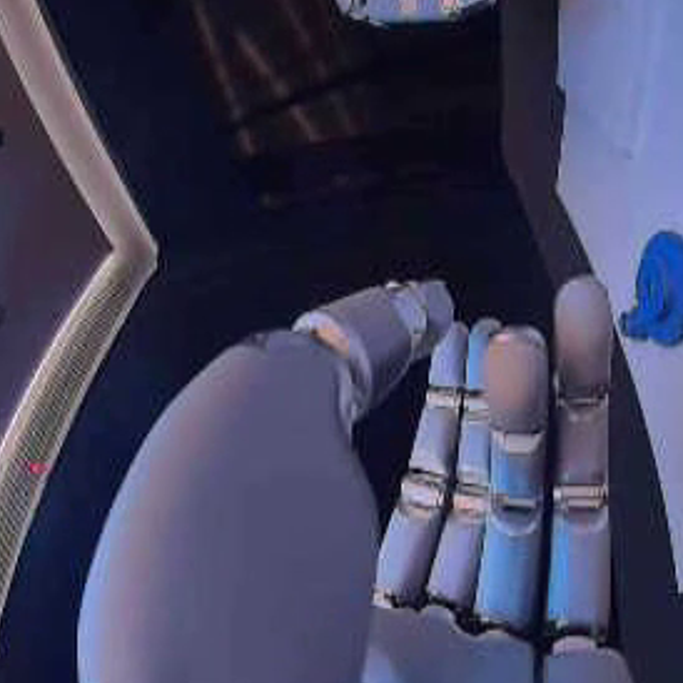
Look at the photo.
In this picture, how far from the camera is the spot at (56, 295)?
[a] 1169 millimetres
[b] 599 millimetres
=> a
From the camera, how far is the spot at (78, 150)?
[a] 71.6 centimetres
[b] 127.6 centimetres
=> b
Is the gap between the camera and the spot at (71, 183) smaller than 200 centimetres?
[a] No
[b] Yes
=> b
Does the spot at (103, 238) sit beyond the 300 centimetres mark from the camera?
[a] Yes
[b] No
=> b
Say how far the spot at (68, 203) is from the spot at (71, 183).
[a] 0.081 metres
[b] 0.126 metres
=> a
